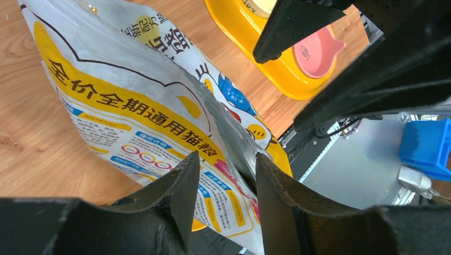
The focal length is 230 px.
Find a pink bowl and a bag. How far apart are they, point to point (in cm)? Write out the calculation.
Pink bowl: at (317, 49), depth ≈ 53.1 cm
Bag: at (151, 116), depth ≈ 17.8 cm
Difference in the image plane ≈ 31.8 cm
Depth difference = 53.1 - 17.8 = 35.3 cm
Total distance = sqrt(difference in the image plane^2 + depth difference^2) = sqrt(31.8^2 + 35.3^2) = 47.5 cm
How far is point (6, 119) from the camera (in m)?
0.291
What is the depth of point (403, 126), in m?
0.783
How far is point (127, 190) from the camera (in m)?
0.366
